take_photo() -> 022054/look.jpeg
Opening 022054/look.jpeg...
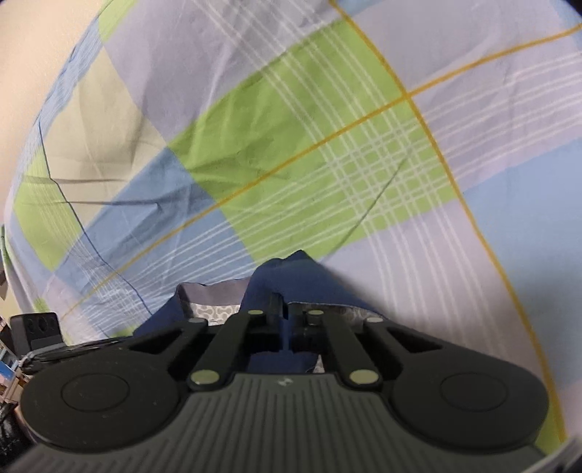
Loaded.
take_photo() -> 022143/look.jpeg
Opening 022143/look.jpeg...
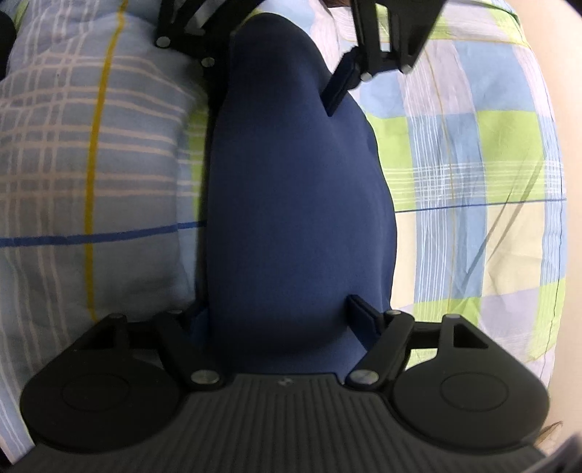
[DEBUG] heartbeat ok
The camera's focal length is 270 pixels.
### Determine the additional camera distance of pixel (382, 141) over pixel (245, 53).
11.2 in

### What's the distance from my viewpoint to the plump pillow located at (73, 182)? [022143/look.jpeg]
2.9 in

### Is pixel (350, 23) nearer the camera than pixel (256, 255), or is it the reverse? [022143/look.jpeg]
pixel (256, 255)

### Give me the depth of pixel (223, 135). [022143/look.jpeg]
4.4 in

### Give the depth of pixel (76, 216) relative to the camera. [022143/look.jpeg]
3.0 in

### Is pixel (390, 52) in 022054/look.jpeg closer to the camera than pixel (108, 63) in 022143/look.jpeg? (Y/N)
N

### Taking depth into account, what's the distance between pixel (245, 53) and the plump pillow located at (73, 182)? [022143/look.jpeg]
4.5 in

